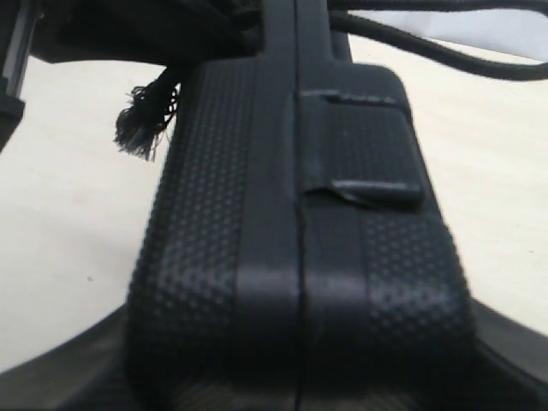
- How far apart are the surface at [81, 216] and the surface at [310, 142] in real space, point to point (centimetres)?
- About 31.5 cm, straight-line.
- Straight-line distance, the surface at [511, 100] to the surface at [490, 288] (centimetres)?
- About 27.2 cm apart.
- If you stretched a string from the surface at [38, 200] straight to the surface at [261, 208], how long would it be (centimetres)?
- About 34.3 cm, straight-line.
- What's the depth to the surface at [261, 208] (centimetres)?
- Close to 6.4 cm.
